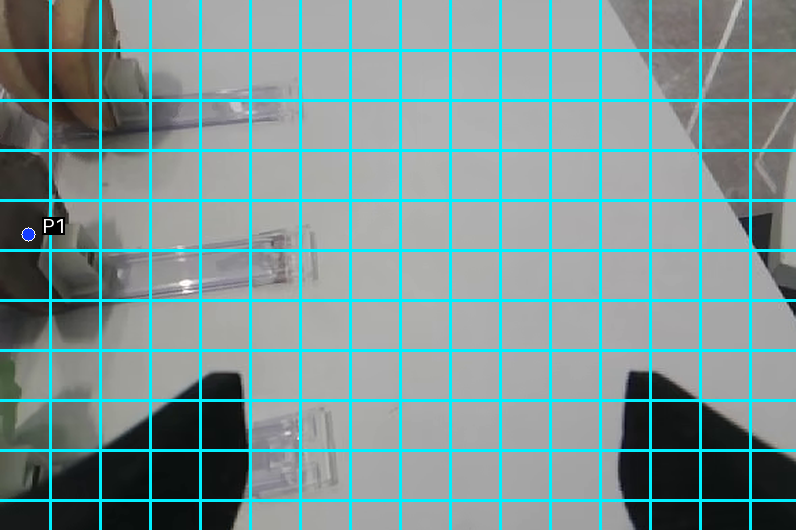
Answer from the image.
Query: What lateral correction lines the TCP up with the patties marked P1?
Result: Probably 20.8 centimetres to the left.
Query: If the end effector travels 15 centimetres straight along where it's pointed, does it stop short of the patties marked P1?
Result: Yes.
